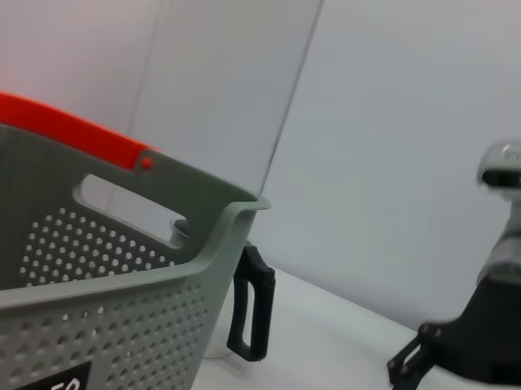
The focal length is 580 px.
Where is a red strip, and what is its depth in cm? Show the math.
Position in the image: (15, 111)
Edge pixels: (63, 142), (73, 115)
Apparent span = √((73 − 63)² + (142 − 115)²) = 29 px
Real span ≈ 2.3 cm
Distance from the camera = focal length × real span ÷ apparent span = 580 × 2.3 ÷ 29 = 46.0 cm
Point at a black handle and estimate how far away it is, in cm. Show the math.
Position in the image: (252, 270)
Edge pixels: (245, 359), (258, 250)
Apparent span = √((258 − 245)² + (359 − 250)²) = 110 px
Real span ≈ 10.6 cm
Distance from the camera = focal length × real span ÷ apparent span = 580 × 10.6 ÷ 110 = 55.9 cm
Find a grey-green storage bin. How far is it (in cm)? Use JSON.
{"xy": [107, 308], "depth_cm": 27.0}
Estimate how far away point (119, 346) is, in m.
0.294
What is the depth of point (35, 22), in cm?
48.6
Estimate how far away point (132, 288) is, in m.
0.280
